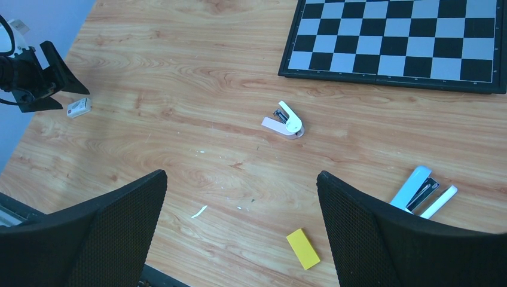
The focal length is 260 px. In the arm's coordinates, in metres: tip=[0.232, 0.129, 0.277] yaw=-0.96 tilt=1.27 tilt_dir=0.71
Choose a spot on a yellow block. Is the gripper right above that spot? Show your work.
Yellow block: pixel (307, 255)
Where the gripper would land: (301, 219)
Offset right in the picture ≈ 0.005 m
Offset up in the picture ≈ -0.050 m
Picture right, in the arm's axes = (cos(yaw), sin(yaw)) = (cos(-0.96), sin(-0.96)) = (0.574, -0.819)
Picture up, in the arm's axes = (-sin(yaw), cos(yaw)) = (0.819, 0.574)
Move = offset right · picture right + offset up · picture up = 0.005 · (0.574, -0.819) + (-0.050) · (0.819, 0.574) = (-0.038, -0.033) m
New position = tip + move = (0.232, 0.129) + (-0.038, -0.033) = (0.194, 0.096) m
Length of the move = √((-0.038)² + (-0.033)²) = 0.050 m
Lined up (within 0.02 m)? 0.050 ≥ 0.02, so no
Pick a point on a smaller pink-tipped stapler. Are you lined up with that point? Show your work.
Smaller pink-tipped stapler: pixel (289, 128)
Where the gripper would land: (301, 219)
Offset right in the picture ≈ -0.006 m
Offset up in the picture ≈ 0.135 m
Picture right, in the arm's axes = (cos(yaw), sin(yaw)) = (cos(-0.96), sin(-0.96)) = (0.574, -0.819)
Picture up, in the arm's axes = (-sin(yaw), cos(yaw)) = (0.819, 0.574)
Move = offset right · picture right + offset up · picture up = -0.006 · (0.574, -0.819) + 0.135 · (0.819, 0.574) = (0.107, 0.082) m
New position = tip + move = (0.232, 0.129) + (0.107, 0.082) = (0.339, 0.211) m
Length of the move = √(0.107² + 0.082²) = 0.135 m
Lined up (within 0.02 m)? 0.135 ≥ 0.02, so no
